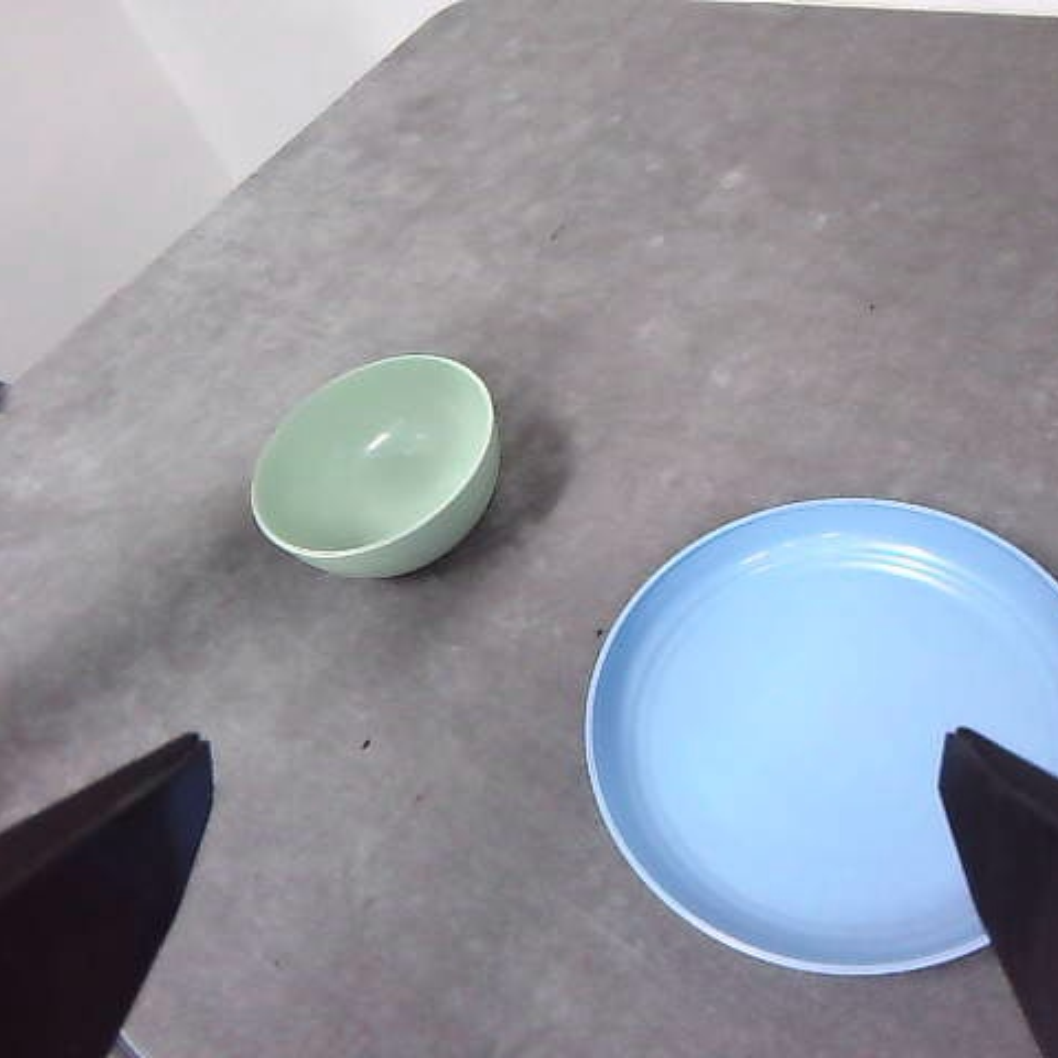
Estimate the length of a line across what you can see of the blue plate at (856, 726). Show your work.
Physical size ≈ 20.1 cm
Edges: (682, 916), (1008, 545)
Size in pixels = sqrt((1008 - 682)^2 + (916 - 545)^2) = 494 px
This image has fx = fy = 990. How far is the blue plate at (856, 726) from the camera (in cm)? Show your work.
Distance = focal length * physical size / size in pixels = 990 * 20.1 / 494 = 40.3 cm
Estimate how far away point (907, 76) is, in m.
0.682
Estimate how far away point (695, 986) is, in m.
0.369
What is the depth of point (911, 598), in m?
0.433
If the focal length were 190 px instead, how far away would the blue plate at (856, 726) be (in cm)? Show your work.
Distance = focal length * physical size / size in pixels = 190 * 20.1 / 494 = 7.7 cm
